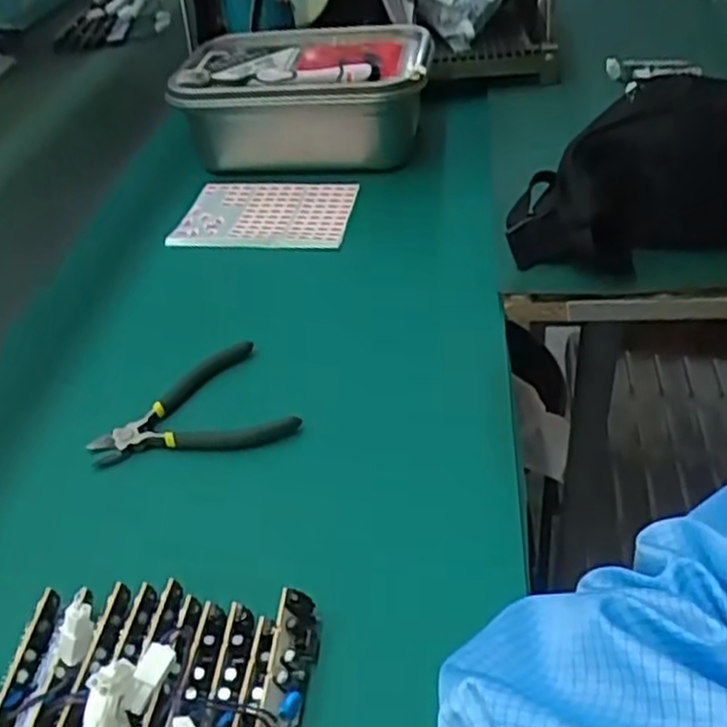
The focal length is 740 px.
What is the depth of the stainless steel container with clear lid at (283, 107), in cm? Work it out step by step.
Endpoints: (165, 99), (420, 96)
Physical size ≈ 24.7 cm
Size in the image = √((420 - 165)² + (99 - 96)²) = 255 px
Depth = focal length · physical size / size in the image = 740 · 24.7 / 255 = 71.7 cm
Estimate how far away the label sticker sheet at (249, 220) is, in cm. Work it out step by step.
Endpoints: (165, 242), (358, 185)
Physical size ≈ 18.3 cm
Size in the image = √((358 - 165)² + (242 - 185)²) = 201 px
Depth = focal length · physical size / size in the image = 740 · 18.3 / 201 = 67.4 cm
